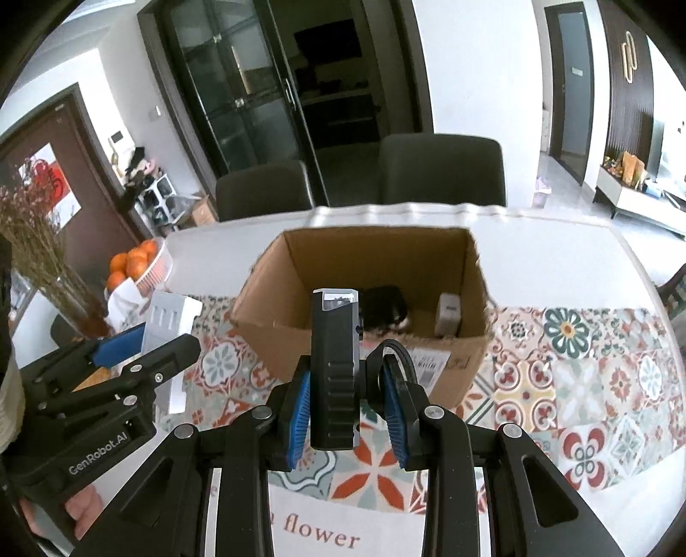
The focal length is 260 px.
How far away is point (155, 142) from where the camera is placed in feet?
4.380

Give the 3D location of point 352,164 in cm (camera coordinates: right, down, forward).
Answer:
(5.9, -142.9, 263.8)

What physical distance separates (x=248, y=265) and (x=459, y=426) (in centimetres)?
56.5

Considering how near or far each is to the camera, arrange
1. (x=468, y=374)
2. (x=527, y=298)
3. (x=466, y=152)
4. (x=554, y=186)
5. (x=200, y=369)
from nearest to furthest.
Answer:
(x=468, y=374)
(x=527, y=298)
(x=200, y=369)
(x=466, y=152)
(x=554, y=186)

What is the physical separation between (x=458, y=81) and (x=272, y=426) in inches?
55.91

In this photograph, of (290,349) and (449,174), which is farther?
(449,174)

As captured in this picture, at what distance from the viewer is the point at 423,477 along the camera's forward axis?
0.236 meters

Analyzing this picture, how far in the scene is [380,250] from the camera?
0.313 metres

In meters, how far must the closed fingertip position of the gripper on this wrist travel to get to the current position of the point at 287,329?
0.100

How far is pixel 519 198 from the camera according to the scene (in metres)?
1.241

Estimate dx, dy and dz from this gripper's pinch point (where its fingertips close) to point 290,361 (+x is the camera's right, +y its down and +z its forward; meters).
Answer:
(-0.061, 0.033, 0.138)

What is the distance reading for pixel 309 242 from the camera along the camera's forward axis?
33.1cm

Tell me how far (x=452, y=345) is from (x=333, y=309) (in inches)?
4.19

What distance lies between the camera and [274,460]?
0.062 m

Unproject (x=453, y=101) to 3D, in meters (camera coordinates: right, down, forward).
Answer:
(0.516, -0.936, 0.944)

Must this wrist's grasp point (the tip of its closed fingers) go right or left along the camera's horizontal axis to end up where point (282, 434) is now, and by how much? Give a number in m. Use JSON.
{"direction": "left", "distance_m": 0.020}

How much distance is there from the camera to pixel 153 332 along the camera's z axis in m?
0.141

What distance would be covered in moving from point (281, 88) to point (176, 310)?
155.3 centimetres

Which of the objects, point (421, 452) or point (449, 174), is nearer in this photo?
point (421, 452)

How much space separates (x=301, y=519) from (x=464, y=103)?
1.523m

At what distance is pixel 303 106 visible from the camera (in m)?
2.643

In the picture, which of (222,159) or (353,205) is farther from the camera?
(353,205)

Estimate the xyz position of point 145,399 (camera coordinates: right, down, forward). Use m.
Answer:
(-0.091, 0.047, 0.087)

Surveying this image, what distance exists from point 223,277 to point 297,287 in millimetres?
278

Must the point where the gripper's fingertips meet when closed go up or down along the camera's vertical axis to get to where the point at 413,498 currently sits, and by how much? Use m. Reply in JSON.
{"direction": "down", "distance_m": 0.188}

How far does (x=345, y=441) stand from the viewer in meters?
0.098

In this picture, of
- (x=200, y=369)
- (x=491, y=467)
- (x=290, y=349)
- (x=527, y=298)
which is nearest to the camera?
(x=491, y=467)
